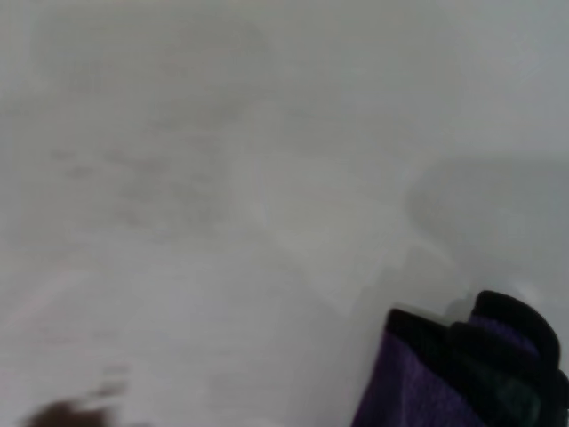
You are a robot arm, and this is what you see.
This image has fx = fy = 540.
Find the distance between the point at (308,108) and the camera.
Options: 38.5 centimeters | 64.1 centimeters | 23.2 centimeters
-> 23.2 centimeters
At what distance from the camera does the point at (308,356) appear?
Options: 8.5 centimeters | 13.7 centimeters | 22.0 centimeters
-> 22.0 centimeters
Report the depth value at the point at (249,315).
Options: 22.0 centimeters | 42.5 centimeters
-> 22.0 centimeters
How far is the point at (148,44) from where the picture was taken?
Options: 22.9 centimeters | 46.6 centimeters
-> 22.9 centimeters
Tell me the distance from the viewpoint to the point at (388,296).
Options: 11.8 centimeters | 22.5 centimeters | 82.5 centimeters | 43.1 centimeters
-> 22.5 centimeters
How far is the point at (525,260) from where the picture was taken?
Options: 23.4 centimeters | 35.7 centimeters
-> 23.4 centimeters
